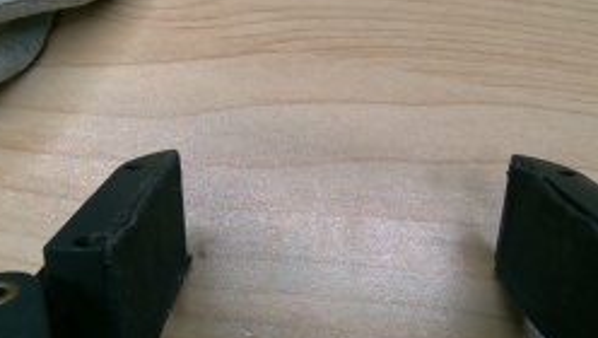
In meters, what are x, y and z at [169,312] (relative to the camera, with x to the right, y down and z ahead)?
(-0.022, 0.025, 0.090)

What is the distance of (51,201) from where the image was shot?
11.1cm

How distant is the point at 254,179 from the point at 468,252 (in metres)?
0.047

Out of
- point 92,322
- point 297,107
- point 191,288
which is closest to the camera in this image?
point 92,322

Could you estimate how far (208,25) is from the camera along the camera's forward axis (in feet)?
0.447

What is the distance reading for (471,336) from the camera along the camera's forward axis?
0.098 meters

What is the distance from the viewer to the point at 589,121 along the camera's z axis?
122mm

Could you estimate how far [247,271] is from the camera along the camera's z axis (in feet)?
0.341

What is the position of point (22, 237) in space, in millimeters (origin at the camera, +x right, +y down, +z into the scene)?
(-57, 14, 107)

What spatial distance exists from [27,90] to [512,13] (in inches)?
4.91

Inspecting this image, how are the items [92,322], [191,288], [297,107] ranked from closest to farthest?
1. [92,322]
2. [191,288]
3. [297,107]

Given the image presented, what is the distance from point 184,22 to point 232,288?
7.2 cm

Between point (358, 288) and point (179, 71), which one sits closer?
point (358, 288)

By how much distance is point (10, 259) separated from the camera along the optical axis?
105 mm

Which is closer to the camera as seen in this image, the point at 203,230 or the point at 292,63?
the point at 203,230

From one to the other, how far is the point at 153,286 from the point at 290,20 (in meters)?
0.085

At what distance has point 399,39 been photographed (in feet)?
0.440

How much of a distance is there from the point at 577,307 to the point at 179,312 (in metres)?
0.068

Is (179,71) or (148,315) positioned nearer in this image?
(148,315)

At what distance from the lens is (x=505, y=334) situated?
0.098 m

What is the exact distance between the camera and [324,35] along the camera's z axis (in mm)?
135

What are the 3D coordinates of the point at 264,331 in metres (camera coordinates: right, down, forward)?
(-0.007, 0.031, 0.098)
